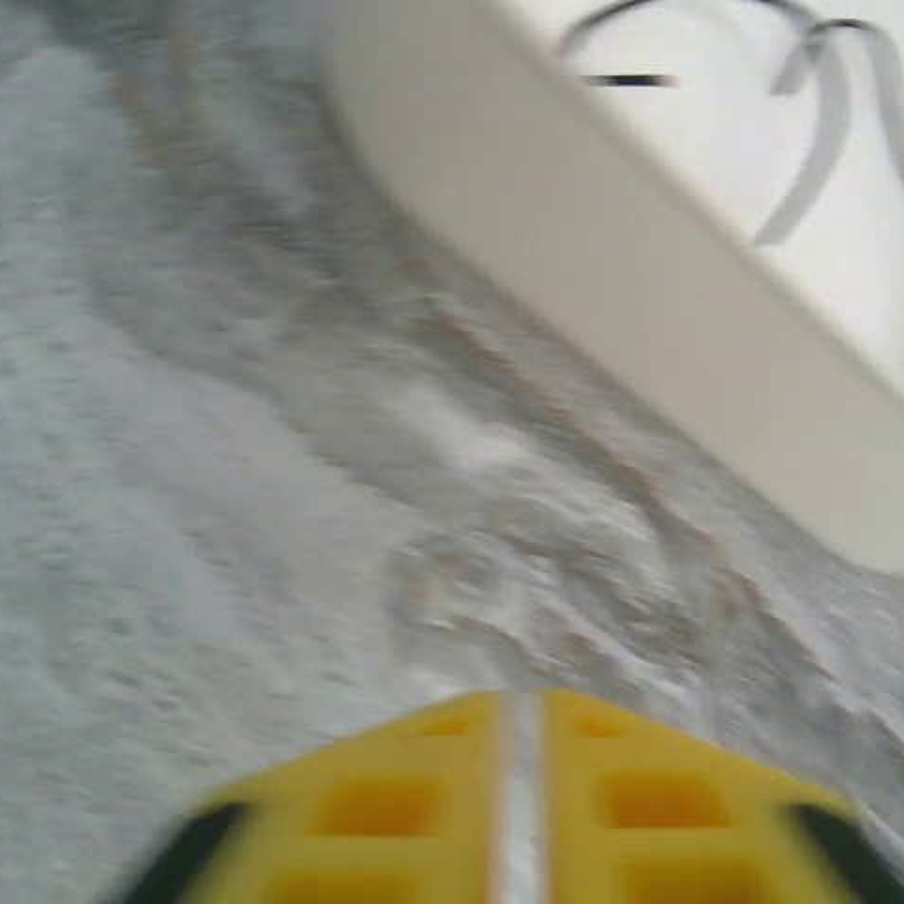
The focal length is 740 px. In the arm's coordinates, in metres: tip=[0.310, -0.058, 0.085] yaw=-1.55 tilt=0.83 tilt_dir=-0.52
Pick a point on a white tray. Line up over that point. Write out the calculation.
White tray: pixel (518, 161)
Going straight down, the gripper lands at: (347, 691)
Offset right in the image ≈ 0.010 m
Offset up in the image ≈ 0.096 m
Image right, in the arm's axes = (cos(yaw), sin(yaw)) = (cos(-1.55), sin(-1.55)) = (0.021, -1.000)
Image up, in the arm's axes = (-sin(yaw), cos(yaw)) = (1.000, 0.021)
Move = offset right × image right + offset up × image up = 0.010 × (0.021, -1.000) + 0.096 × (1.000, 0.021) = (0.096, -0.008) m
New position = tip + move = (0.310, -0.058) + (0.096, -0.008) = (0.406, -0.066) m
Length of the move = √(0.096² + (-0.008)²) = 0.096 m
Lined up before moving (within 0.02 m)? 0.096 ≥ 0.02, so no
